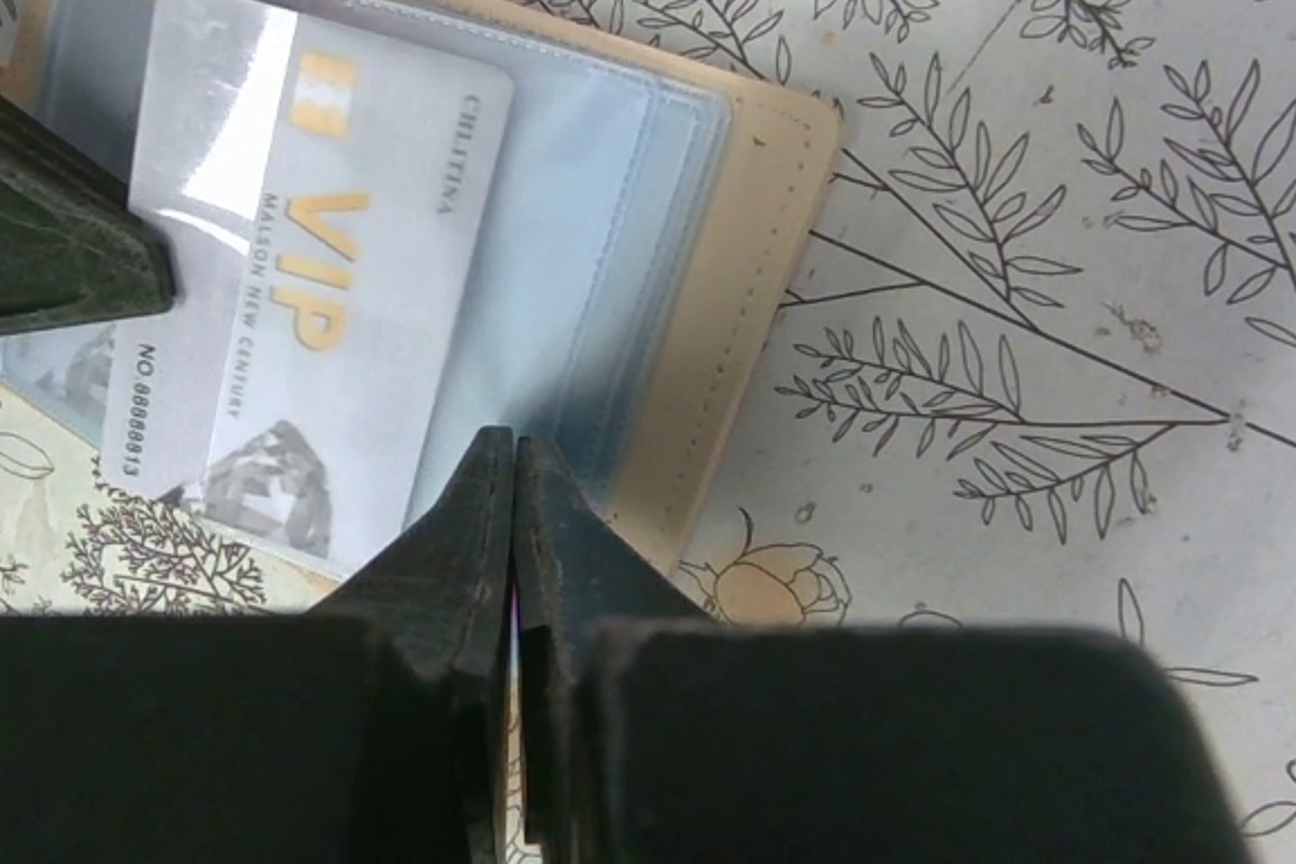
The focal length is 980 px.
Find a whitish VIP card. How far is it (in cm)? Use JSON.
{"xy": [318, 133], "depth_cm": 14.4}
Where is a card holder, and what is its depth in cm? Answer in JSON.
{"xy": [662, 176], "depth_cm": 13.8}
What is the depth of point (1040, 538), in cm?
12.9
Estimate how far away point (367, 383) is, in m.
0.154
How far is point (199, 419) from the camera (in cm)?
16.2
